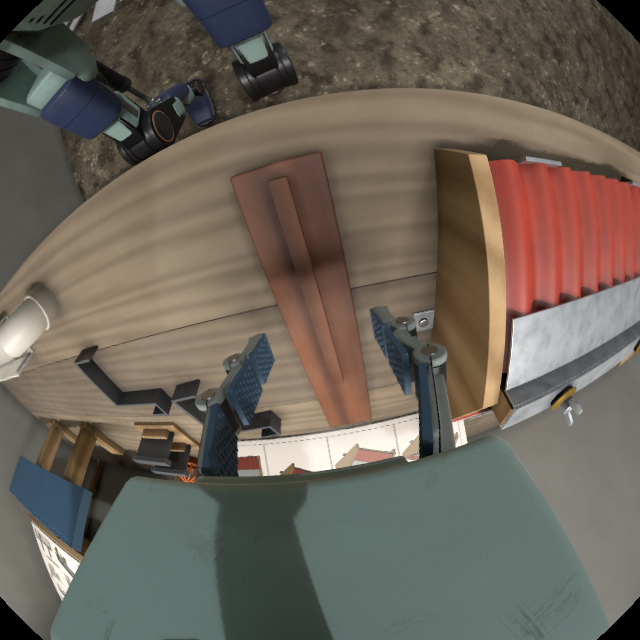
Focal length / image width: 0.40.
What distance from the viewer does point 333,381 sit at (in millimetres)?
254

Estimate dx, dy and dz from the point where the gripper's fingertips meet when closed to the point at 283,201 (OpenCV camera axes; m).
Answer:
(-0.022, -0.090, -0.027)

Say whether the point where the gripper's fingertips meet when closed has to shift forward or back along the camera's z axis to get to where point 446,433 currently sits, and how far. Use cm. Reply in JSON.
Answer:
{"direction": "back", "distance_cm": 10.0}

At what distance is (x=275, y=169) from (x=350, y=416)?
0.963ft

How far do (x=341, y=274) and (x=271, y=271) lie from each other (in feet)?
0.169

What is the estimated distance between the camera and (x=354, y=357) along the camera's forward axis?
0.245m

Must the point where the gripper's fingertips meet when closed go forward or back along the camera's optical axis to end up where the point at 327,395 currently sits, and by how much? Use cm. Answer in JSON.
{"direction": "forward", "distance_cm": 11.4}

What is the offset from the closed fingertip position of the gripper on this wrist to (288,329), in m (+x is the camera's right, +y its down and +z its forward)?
(-0.027, -0.010, 0.048)

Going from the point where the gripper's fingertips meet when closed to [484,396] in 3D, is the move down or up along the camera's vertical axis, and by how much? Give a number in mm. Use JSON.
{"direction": "down", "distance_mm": 36}

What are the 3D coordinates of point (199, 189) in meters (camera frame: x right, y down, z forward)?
(-0.083, -0.090, 0.146)

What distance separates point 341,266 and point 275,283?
1.99 inches

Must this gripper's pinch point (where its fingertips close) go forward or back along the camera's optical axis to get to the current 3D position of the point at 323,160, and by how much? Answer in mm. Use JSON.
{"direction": "back", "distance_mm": 34}

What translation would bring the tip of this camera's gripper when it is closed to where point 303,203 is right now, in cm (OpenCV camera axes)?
(-1.1, -9.3, -1.8)

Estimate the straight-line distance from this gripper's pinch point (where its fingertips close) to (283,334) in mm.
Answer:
73

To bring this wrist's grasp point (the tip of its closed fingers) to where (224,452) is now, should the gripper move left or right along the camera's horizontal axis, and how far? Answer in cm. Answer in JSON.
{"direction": "left", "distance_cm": 3.9}

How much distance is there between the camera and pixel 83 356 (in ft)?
0.707

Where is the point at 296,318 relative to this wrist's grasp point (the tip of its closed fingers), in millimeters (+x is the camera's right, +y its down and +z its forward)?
(-20, -19, 41)

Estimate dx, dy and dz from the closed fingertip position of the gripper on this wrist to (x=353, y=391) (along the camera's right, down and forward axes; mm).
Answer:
(38, 64, 112)

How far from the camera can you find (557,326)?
4.93 inches

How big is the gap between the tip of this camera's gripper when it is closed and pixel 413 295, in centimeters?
10.2
